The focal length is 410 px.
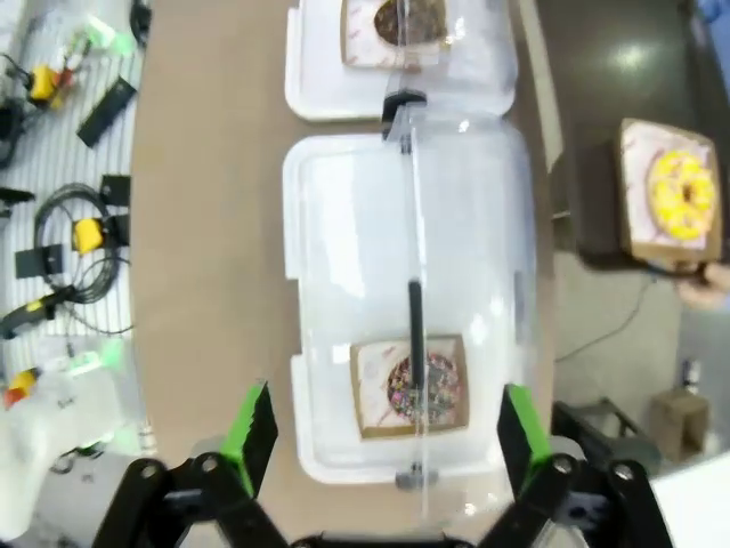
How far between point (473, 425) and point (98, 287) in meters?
0.70

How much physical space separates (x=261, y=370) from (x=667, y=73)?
62.7cm

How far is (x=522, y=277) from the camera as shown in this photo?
521 millimetres

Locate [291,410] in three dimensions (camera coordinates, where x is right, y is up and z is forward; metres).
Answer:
(-0.103, -0.173, 0.543)

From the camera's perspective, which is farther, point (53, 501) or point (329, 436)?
point (53, 501)

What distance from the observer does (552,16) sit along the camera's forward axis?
32.4cm

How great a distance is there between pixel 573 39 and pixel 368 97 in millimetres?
276

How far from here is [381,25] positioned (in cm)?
49.3

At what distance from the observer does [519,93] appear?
0.51m

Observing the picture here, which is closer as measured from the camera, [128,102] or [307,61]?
[307,61]

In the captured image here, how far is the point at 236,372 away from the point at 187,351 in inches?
3.08

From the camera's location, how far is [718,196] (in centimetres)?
30.4

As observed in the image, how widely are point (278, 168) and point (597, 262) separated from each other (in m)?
0.41

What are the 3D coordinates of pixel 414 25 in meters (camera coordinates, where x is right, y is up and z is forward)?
(0.067, 0.358, 0.491)

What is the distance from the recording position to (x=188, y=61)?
0.52m

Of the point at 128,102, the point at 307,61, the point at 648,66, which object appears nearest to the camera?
the point at 648,66

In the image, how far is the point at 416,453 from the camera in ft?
1.72

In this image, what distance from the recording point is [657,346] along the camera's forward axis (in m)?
1.39

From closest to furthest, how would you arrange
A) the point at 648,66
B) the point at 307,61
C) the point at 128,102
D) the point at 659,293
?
the point at 648,66 → the point at 307,61 → the point at 128,102 → the point at 659,293

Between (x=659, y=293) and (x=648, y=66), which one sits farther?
(x=659, y=293)

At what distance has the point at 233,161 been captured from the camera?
530 mm

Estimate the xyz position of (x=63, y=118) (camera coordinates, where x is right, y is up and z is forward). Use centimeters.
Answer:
(-65.7, 36.0, 67.0)

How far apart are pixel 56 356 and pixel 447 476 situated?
766 millimetres
